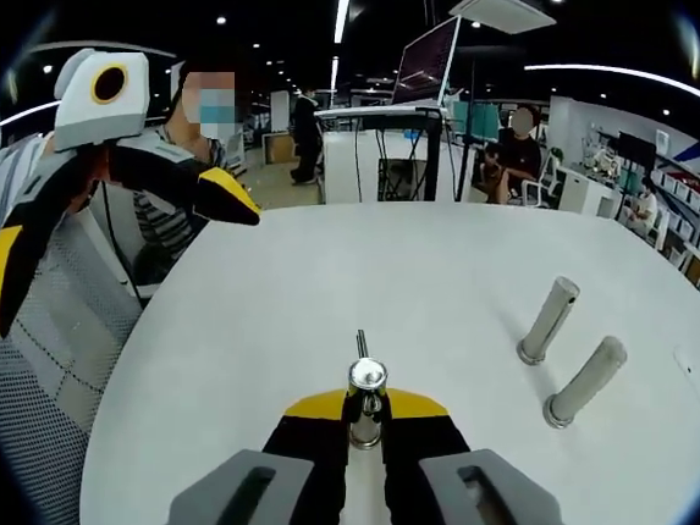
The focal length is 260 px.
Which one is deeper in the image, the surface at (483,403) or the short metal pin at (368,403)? The surface at (483,403)
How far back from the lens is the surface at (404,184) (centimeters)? 206.5 centimeters
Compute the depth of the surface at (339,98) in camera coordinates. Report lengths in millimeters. 4138 millimeters
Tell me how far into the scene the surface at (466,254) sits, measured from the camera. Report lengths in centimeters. 27.8 centimeters
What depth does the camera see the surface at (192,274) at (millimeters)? 248 millimeters
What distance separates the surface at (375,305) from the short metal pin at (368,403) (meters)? 0.123 meters
